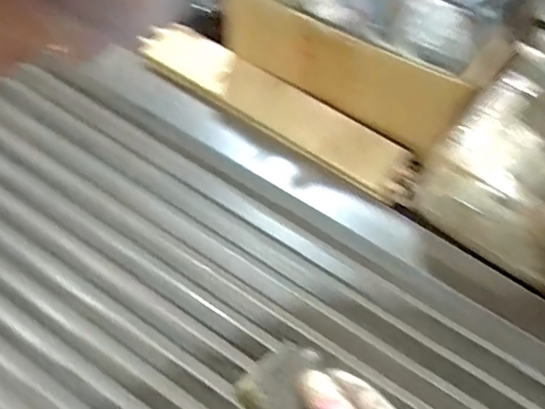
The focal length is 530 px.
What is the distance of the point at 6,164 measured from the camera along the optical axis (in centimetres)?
46.5

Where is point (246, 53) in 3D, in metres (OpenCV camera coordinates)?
(-0.027, -0.158, 0.553)

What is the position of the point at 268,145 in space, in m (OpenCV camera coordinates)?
(-0.004, -0.057, 0.512)

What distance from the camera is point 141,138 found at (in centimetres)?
49.1

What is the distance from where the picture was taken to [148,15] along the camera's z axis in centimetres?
60.7

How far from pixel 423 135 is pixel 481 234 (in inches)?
4.35

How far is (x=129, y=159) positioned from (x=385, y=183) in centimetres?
23.8

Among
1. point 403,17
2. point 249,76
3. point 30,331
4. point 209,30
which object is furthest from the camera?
point 209,30

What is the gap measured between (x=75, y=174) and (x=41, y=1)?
0.318 m

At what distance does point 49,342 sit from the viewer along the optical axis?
0.403 metres

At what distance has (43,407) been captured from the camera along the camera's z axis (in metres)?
0.380

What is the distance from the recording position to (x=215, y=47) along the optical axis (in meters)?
0.559

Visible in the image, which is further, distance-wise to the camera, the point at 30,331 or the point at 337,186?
the point at 337,186

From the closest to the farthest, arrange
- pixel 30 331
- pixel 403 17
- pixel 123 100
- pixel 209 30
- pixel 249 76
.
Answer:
pixel 30 331, pixel 403 17, pixel 123 100, pixel 249 76, pixel 209 30

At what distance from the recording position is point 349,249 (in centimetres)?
46.4

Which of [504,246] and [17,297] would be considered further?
[504,246]

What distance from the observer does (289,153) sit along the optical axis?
1.667 ft

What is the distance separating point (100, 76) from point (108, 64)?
0.016 m

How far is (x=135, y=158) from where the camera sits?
487 millimetres

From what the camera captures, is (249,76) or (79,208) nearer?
(79,208)

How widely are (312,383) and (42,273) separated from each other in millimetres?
249

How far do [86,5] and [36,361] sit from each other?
0.472 meters

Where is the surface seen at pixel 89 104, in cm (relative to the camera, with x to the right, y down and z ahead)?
(-17.0, -9.3, 49.1)
